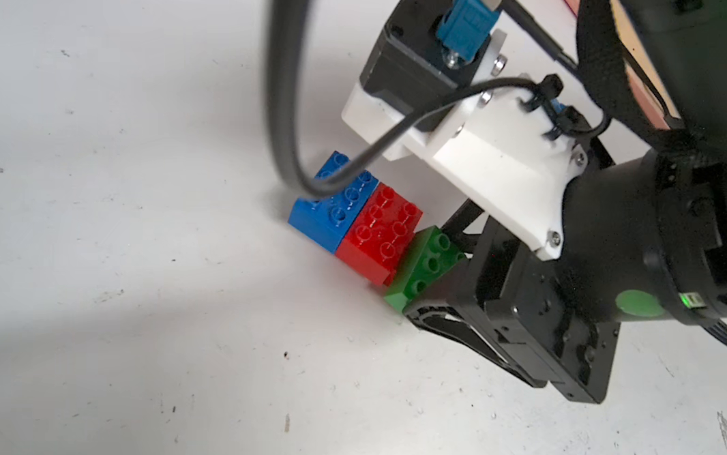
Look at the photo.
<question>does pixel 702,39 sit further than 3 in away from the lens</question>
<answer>Yes.</answer>
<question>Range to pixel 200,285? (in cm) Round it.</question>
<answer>25 cm.</answer>
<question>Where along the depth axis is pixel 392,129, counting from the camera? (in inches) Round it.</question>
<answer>6 in.</answer>
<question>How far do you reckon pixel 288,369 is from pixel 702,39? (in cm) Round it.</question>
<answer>22 cm.</answer>
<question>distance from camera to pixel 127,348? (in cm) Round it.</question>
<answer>22 cm.</answer>
